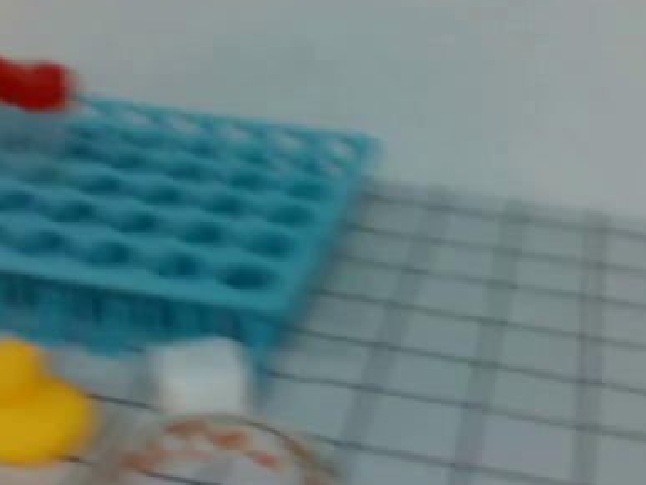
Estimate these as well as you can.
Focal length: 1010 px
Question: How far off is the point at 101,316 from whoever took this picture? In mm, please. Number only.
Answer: 438

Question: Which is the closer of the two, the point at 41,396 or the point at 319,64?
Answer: point at 41,396

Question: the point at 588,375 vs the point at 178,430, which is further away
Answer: point at 588,375

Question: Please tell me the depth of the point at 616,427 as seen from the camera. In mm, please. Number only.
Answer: 432

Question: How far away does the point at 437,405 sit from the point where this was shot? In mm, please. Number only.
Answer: 434

